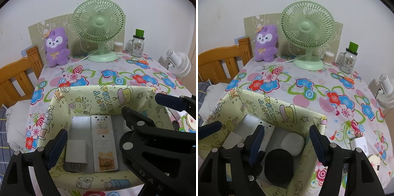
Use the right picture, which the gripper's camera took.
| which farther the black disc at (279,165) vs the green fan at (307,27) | green fan |
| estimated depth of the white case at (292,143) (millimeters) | 171 |
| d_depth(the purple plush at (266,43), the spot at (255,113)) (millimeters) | 209 |
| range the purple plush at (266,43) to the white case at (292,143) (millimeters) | 463 |
